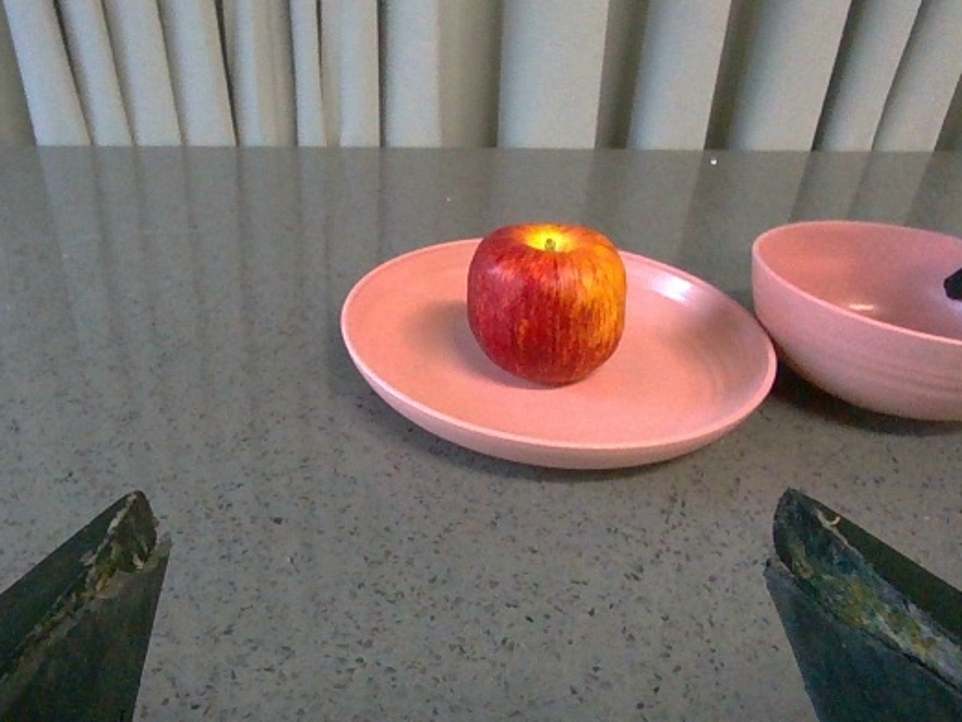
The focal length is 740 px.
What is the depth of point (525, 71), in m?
0.687
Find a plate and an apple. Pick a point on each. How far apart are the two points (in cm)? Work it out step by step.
Plate: pixel (680, 394), depth ~ 32.3 cm
Apple: pixel (545, 301), depth ~ 29.5 cm
Offset across the image ~ 7.6 cm
Depth offset = 32.3 - 29.5 = 2.8 cm
Distance = sqrt(offset across the image**2 + depth offset**2) = sqrt(7.6**2 + 2.8**2) = 8.1 cm
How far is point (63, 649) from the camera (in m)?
0.074
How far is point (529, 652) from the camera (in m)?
0.214
